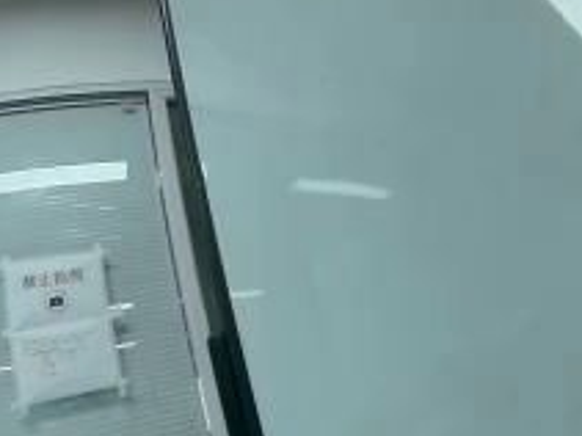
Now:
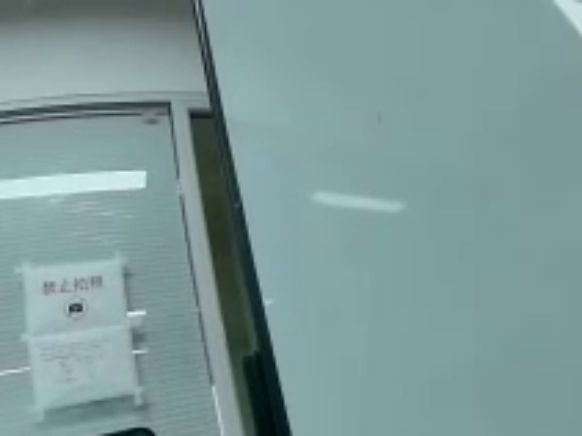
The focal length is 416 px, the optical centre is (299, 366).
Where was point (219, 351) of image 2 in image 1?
[202, 342]
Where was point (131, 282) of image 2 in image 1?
[111, 274]
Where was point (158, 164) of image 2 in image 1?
[136, 154]
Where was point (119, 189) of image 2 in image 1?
[98, 180]
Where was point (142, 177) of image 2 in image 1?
[121, 169]
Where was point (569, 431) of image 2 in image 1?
[516, 401]
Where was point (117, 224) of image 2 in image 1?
[96, 217]
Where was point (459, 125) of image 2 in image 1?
[399, 93]
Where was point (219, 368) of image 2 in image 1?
[202, 359]
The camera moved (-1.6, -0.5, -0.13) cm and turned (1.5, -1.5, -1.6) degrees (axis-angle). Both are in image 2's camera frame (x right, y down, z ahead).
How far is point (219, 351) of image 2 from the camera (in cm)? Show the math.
Same point in image 1: (202, 342)
Lens distortion: small
With the camera's turn undone = (202, 342) rotated by (-1.5, 1.5, 1.6) degrees = (214, 350)
Disparity in x = 214 - 219 = -5 px, too small to triangulate
Estimated depth ≈ 131.5 cm
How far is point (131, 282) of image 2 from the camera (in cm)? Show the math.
Same point in image 1: (111, 274)
Lens distortion: too large to triangulate
Estimated depth ≈ 126.7 cm
